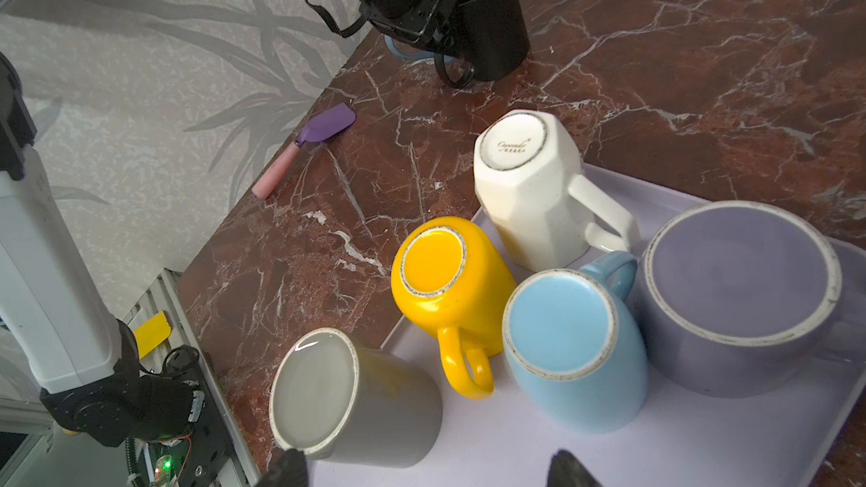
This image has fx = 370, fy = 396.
**Question:** Hey, quick one: is the yellow mug located at (454, 284) or the tray located at (710, 465) farther from the gripper's fingertips?
**Answer:** The tray

**Question:** Euclidean distance to the gripper's fingertips: which is larger, that of the white mug located at (540, 201) or that of the light blue mug located at (573, 345)? Name the object.
**Answer:** The white mug

**Question:** If the robot picked up the tray located at (710, 465) and carried it over to the purple mug located at (739, 298), would it move up or down in the image?
**Answer:** Up

**Question:** Hey, is the purple mug located at (739, 298) off to the left of your fingertips?
**Answer:** No

**Question:** Does pushing the gripper 20 centimetres ahead make its fingertips undershoot the purple mug located at (739, 298)?
**Answer:** No

